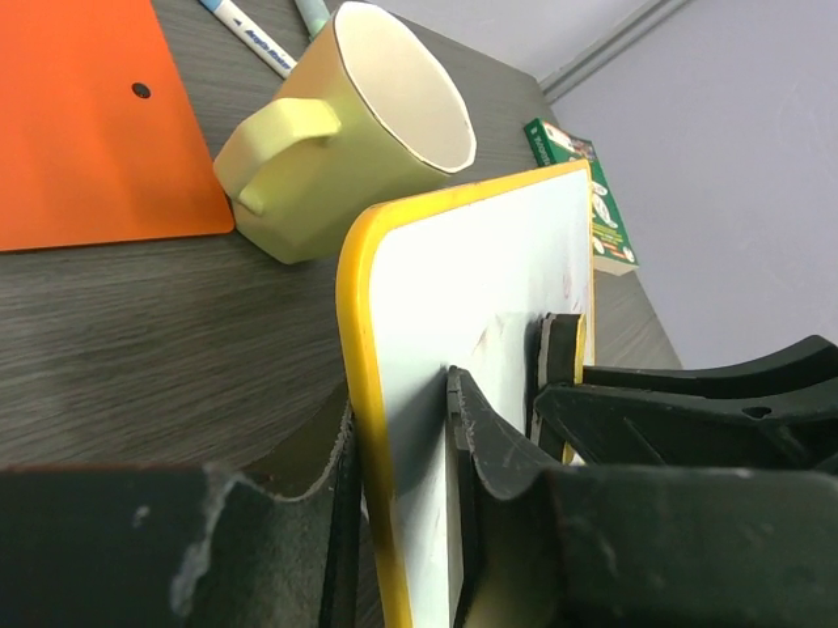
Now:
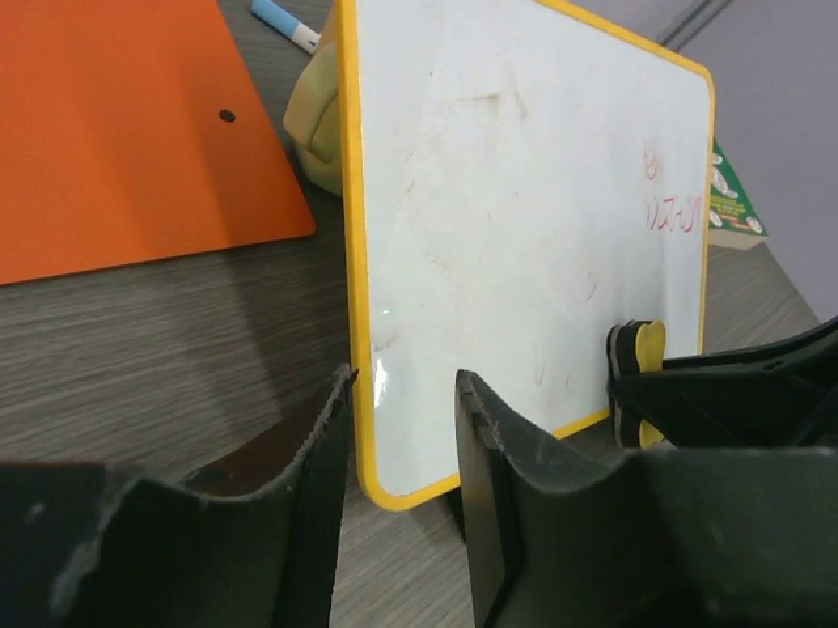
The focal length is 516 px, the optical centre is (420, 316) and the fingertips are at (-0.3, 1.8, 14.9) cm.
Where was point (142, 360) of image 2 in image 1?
[28, 362]
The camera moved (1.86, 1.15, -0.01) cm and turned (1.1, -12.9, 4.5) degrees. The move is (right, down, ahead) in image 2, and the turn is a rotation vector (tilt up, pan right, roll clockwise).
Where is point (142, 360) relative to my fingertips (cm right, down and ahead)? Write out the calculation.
Match in image 1: (28, 362)
Lens distortion: small
Without the rotation = (28, 362) rotated by (-1.1, 12.9, -4.5) degrees = (190, 388)
Parallax in x = 190 - 142 = 48 px
Pixels from centre = 190 - 420 = -230 px
Depth = (focal length × move right - pixels from centre × move ahead) / parallax = (516 × 1.86 - (-230) × (-0.01)) / 48 = (959.76 - 2.3) / 48 = 957.46 / 48 = 19.9 cm
Right of the camera = (x - centre x) × depth / focal length = (142 - 420) × 19.9 / 516 = -10.7 cm
Down from the camera = (y - centre y) × depth / focal length = (360 - 316) × 19.9 / 516 = 1.7 cm
Offset = (right, down, depth) - fingertips = (-10.7, 1.7, 19.9) - (-0.3, 1.8, 14.9) = (-10.4, -0.1, 5.0) cm
Between the fingers? no
